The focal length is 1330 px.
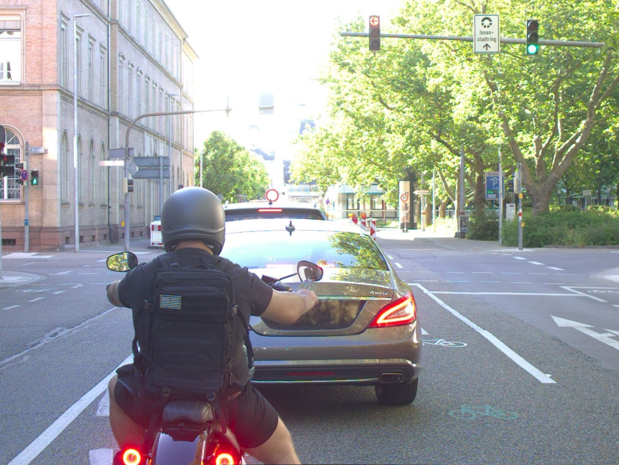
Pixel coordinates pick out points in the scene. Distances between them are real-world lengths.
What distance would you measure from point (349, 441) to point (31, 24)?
41992 millimetres

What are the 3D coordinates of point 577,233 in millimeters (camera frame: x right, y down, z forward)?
(10869, 33, 53750)

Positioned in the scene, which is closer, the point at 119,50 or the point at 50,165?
the point at 50,165

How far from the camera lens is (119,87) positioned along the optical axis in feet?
198

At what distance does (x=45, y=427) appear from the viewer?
9.46 meters

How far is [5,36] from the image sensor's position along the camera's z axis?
48566mm

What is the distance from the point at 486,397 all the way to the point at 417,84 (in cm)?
6056

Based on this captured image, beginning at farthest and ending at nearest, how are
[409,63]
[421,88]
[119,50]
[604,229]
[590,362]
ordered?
[421,88] > [409,63] > [119,50] > [604,229] > [590,362]

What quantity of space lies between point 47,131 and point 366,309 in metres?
40.7

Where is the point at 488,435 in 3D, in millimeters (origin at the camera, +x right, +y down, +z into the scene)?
(1221, 1376, 9067)

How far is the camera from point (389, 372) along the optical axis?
9190mm

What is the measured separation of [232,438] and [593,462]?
155 inches

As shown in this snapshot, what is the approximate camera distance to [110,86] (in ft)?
189

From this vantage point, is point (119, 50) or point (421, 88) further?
point (421, 88)

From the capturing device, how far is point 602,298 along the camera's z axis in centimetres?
2406

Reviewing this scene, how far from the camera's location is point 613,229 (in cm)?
5298

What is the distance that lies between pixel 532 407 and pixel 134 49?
54282 mm

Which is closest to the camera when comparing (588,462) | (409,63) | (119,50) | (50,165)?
(588,462)

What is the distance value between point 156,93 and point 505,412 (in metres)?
62.5

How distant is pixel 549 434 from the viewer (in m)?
9.13

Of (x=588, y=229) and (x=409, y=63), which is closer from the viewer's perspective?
(x=588, y=229)

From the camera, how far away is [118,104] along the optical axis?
6002 centimetres

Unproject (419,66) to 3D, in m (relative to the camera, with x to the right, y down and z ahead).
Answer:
(5.85, -8.70, 70.20)
